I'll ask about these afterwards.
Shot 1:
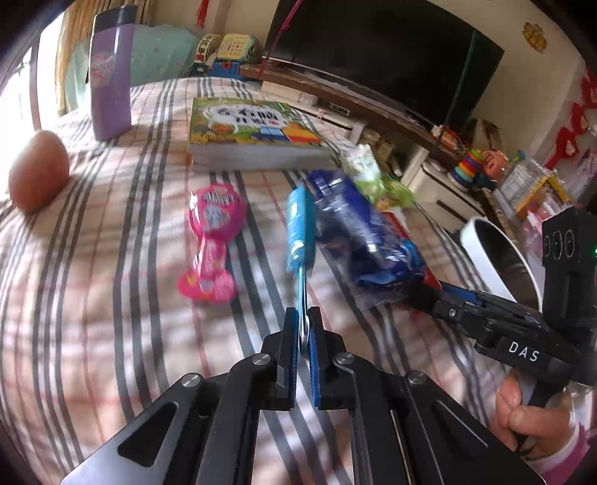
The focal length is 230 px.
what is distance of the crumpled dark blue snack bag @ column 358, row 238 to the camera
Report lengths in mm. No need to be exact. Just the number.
130
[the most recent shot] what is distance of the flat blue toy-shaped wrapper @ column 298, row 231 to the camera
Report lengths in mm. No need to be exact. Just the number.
129
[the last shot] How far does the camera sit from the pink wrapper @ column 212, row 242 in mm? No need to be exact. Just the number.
158
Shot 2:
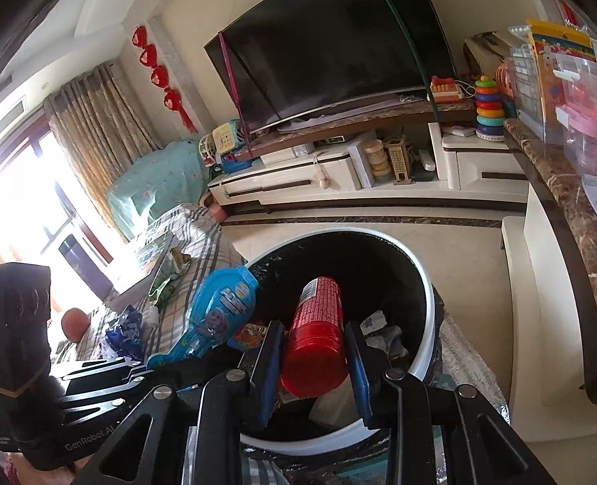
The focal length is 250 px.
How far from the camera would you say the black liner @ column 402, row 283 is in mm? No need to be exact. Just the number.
204
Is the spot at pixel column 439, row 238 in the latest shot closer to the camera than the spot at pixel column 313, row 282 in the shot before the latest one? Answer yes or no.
No.
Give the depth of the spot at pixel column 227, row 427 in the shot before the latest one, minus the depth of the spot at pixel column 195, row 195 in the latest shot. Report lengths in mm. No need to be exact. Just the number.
-1608
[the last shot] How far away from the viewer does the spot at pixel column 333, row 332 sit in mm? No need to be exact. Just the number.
99
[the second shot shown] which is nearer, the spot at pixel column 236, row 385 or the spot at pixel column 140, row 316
spot at pixel column 236, row 385
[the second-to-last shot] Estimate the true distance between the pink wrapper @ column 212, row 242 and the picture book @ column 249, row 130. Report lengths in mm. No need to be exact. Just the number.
160
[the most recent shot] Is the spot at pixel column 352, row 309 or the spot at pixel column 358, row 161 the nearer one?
spot at pixel column 352, row 309
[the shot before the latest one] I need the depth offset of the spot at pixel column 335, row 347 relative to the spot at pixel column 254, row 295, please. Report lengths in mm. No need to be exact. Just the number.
-61
